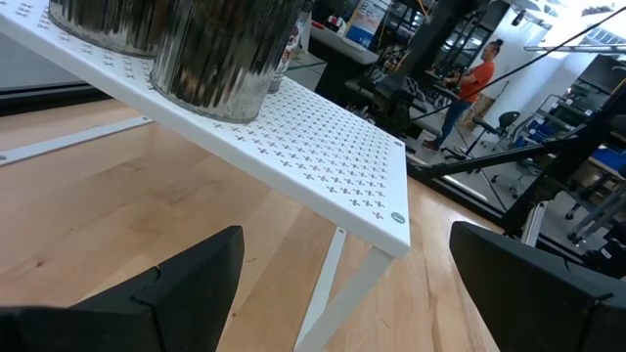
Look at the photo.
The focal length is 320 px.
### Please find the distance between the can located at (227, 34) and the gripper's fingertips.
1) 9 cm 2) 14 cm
2

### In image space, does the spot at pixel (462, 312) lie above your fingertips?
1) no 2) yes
1

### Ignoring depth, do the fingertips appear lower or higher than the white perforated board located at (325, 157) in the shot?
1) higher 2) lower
2

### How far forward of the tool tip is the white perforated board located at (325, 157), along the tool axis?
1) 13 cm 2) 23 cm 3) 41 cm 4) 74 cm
1

